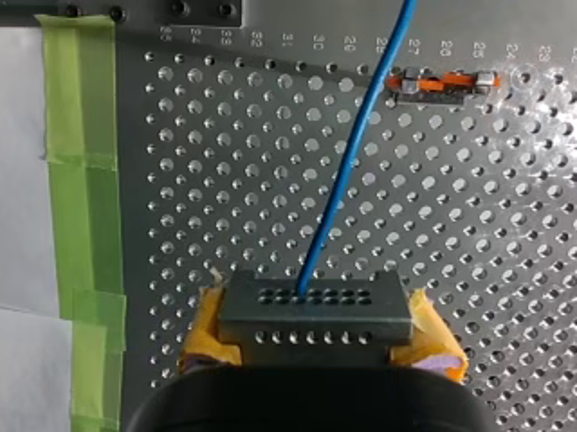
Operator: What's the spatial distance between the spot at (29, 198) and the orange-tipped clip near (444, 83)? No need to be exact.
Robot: 318 millimeters.
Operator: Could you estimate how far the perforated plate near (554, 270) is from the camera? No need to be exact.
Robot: 362 millimeters.
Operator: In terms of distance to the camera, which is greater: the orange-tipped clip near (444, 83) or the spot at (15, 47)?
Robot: The spot at (15, 47).
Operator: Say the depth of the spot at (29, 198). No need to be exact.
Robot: 399 millimeters.
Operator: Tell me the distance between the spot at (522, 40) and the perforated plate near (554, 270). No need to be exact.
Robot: 152 millimeters.
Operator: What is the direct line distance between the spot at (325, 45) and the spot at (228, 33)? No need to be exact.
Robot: 63 millimeters.
